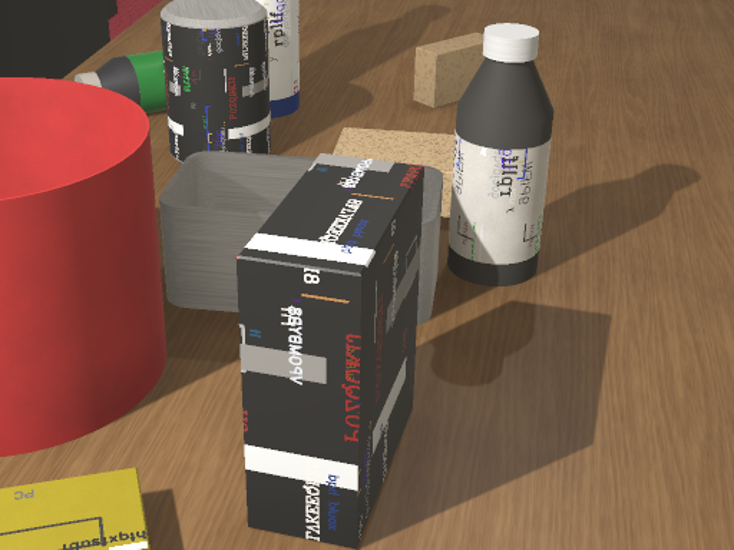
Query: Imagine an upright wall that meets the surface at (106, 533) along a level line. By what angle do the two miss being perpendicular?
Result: 0 degrees
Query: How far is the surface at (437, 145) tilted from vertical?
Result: 90 degrees
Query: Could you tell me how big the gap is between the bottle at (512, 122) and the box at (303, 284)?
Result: 0.133 m
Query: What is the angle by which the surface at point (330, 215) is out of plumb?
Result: 90 degrees
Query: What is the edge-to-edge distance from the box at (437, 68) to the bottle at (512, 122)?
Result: 0.244 m
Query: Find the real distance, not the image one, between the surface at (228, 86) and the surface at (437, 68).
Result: 0.210 m
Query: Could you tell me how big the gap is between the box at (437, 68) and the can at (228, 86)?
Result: 0.155 m
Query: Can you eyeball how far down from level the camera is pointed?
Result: 29 degrees
